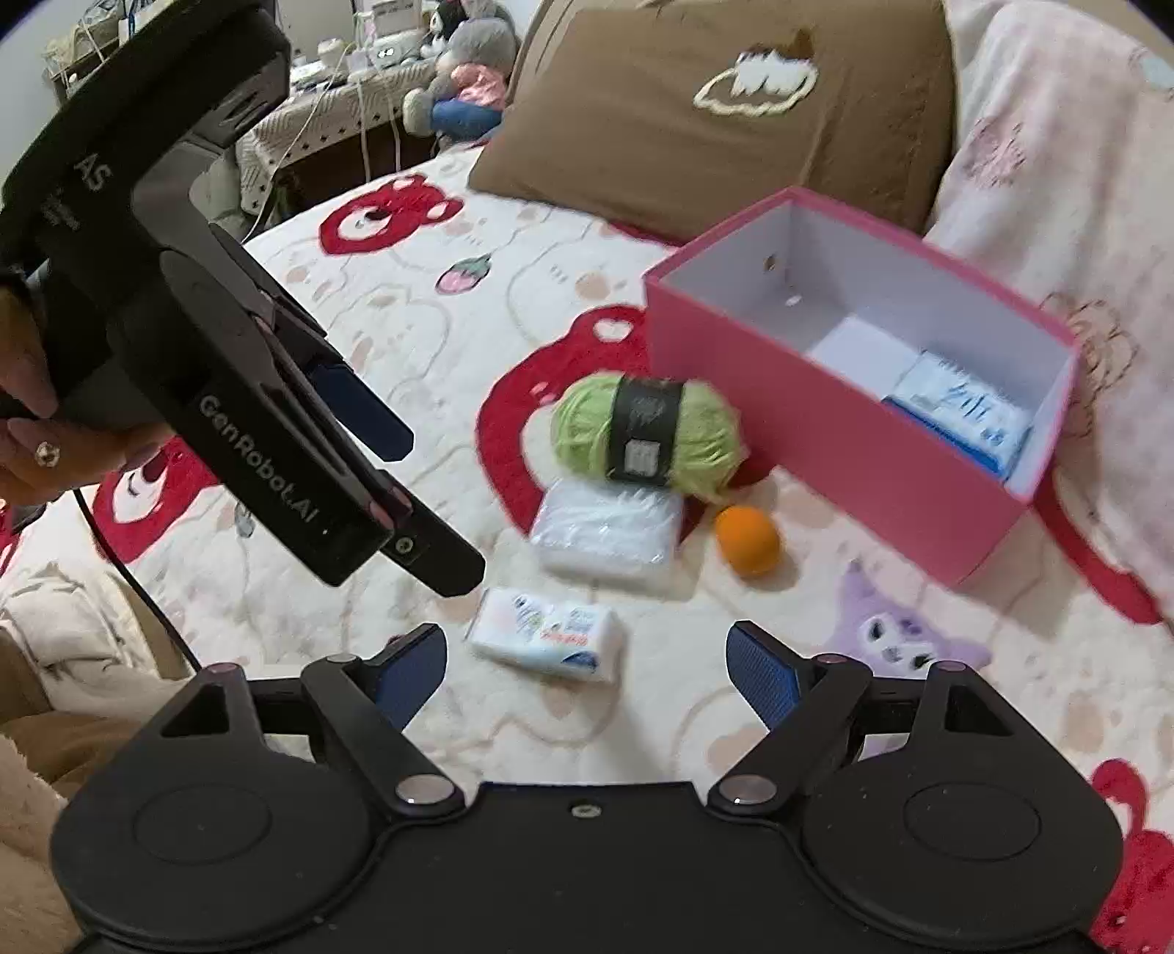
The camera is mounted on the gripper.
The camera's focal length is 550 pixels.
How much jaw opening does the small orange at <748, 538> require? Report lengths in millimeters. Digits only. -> 36
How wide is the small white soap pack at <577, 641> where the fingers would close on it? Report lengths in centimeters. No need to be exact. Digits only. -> 4
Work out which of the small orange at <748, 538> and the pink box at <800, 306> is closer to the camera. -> small orange
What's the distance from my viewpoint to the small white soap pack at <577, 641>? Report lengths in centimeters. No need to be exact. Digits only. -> 30
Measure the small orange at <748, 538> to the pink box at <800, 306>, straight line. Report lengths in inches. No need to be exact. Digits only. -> 11
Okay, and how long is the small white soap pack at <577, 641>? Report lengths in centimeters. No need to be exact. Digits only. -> 9
